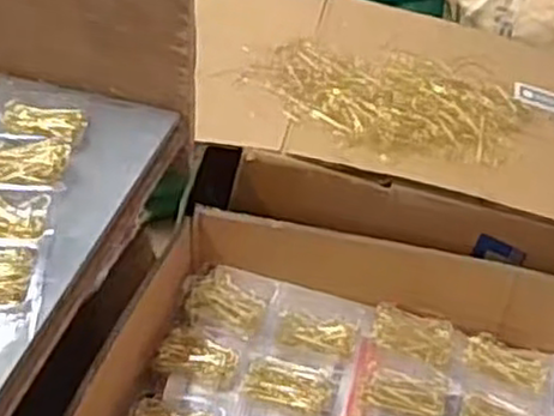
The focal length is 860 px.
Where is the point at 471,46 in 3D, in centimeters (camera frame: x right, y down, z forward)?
(24.8, -20.6, 111.4)

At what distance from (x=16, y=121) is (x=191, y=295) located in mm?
221

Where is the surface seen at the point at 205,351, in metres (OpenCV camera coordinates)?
(-0.063, 0.128, 0.753)

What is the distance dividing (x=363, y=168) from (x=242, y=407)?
29.5cm

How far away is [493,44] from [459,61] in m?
0.072

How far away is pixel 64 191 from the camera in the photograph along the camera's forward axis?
68.4cm

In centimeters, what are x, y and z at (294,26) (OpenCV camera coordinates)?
(2.1, -22.5, 107.8)

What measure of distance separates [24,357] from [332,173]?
15.87 inches

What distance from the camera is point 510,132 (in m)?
0.972

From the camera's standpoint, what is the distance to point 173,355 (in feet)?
2.477

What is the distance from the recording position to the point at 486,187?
2.919ft

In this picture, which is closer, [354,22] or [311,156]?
[311,156]

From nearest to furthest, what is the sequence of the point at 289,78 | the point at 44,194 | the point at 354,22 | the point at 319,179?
the point at 44,194 < the point at 319,179 < the point at 289,78 < the point at 354,22

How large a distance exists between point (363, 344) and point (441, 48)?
18.69 inches

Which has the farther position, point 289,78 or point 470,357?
point 289,78

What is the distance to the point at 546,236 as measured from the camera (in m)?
0.897

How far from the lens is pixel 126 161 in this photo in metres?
0.734

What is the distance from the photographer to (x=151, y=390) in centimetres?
73.5

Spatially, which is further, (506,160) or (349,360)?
(506,160)

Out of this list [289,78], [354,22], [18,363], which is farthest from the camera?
[354,22]

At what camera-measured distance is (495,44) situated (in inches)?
44.27

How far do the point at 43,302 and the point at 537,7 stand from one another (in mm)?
1184

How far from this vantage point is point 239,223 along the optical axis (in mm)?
793
